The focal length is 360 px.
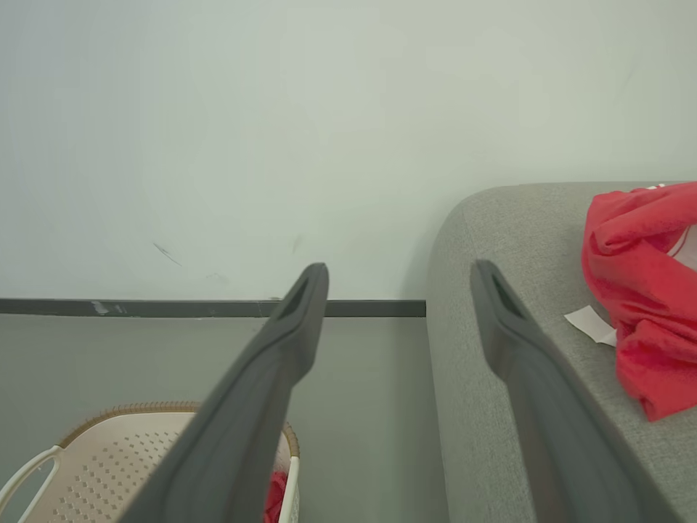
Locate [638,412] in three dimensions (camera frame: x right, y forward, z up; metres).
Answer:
(0.171, 0.193, -0.090)

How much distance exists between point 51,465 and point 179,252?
382 millimetres

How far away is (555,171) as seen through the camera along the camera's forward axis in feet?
1.70

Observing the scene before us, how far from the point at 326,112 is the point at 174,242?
1.246 ft

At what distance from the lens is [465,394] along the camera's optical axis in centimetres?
30.0

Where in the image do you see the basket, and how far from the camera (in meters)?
(103, 457), 0.460 meters

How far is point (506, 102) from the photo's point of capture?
47.3 cm

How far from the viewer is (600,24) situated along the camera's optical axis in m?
0.40

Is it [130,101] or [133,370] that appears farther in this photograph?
[133,370]

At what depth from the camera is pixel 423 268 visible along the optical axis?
2.172 ft

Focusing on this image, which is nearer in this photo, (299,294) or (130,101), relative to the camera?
(299,294)

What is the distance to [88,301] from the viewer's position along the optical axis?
800mm

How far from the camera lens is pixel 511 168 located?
527 millimetres

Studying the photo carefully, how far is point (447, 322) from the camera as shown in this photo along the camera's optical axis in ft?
1.26

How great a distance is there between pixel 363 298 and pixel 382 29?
46.3cm

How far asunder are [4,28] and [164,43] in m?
0.23

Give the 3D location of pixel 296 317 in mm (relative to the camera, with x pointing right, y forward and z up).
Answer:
(-12, 85, -13)

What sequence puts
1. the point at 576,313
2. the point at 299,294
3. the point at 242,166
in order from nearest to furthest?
the point at 299,294 → the point at 576,313 → the point at 242,166
